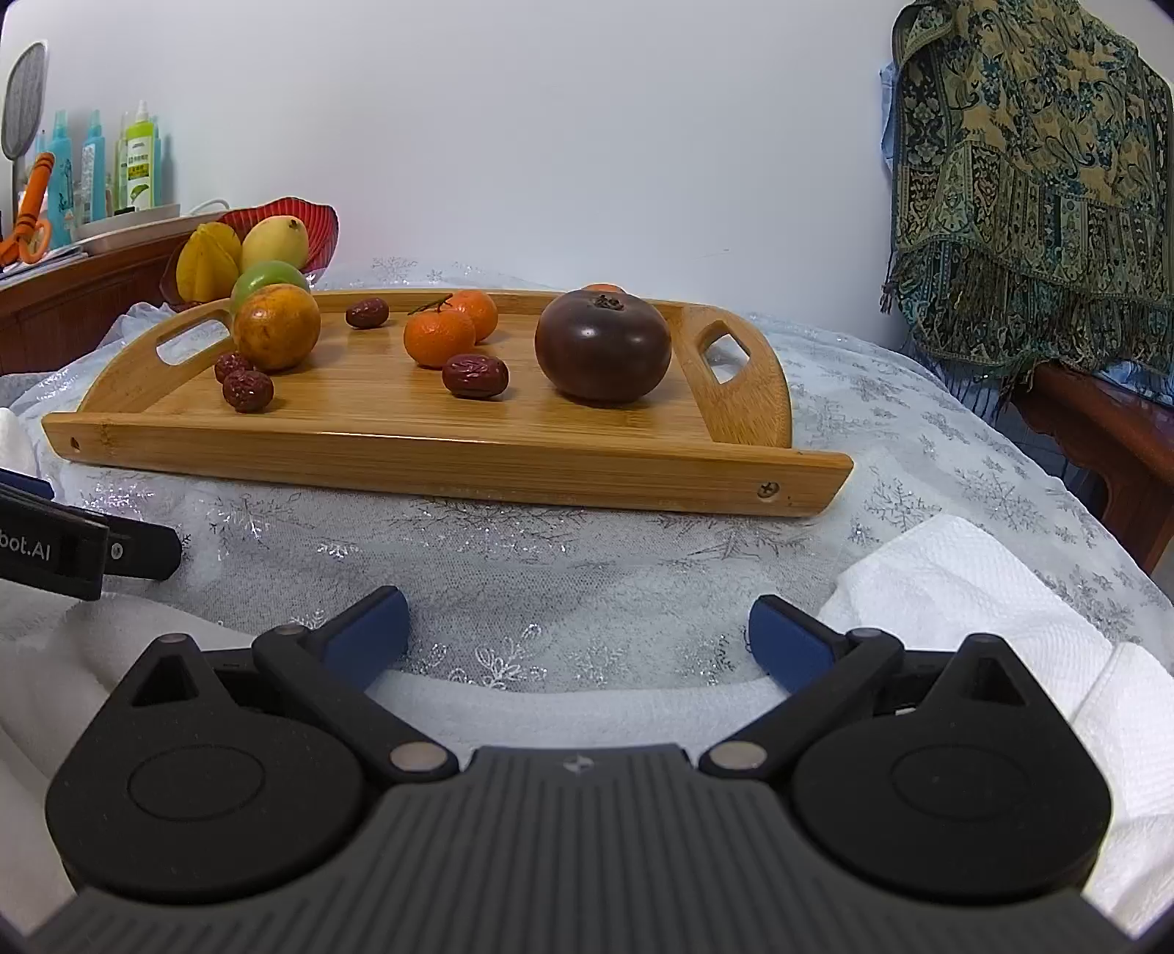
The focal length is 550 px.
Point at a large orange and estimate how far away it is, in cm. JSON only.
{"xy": [434, 336], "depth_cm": 27.3}
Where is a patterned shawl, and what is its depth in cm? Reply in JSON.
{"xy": [1017, 289], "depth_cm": 49.8}
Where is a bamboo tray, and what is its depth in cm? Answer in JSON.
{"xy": [405, 445], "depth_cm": 18.0}
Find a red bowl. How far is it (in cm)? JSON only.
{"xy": [320, 220], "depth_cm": 53.6}
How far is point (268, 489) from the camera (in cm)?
18.9
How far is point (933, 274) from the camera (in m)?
0.492
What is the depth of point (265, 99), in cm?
57.7
